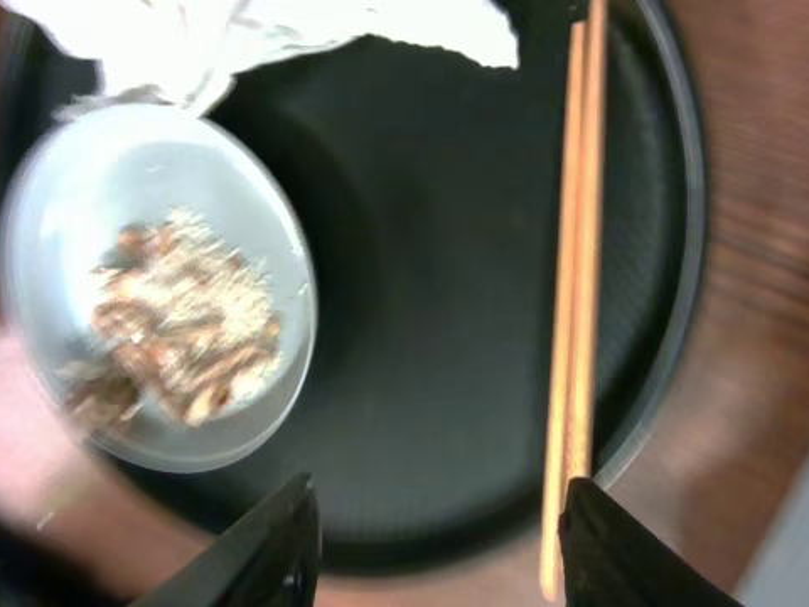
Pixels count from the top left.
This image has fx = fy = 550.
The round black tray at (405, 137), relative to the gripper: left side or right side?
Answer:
Left
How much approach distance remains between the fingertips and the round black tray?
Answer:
18 cm
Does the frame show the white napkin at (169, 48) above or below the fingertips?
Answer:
Above
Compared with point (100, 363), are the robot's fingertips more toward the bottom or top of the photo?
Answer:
Bottom
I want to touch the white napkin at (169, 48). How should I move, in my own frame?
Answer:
12 cm left, then 7 cm up, then 19 cm forward
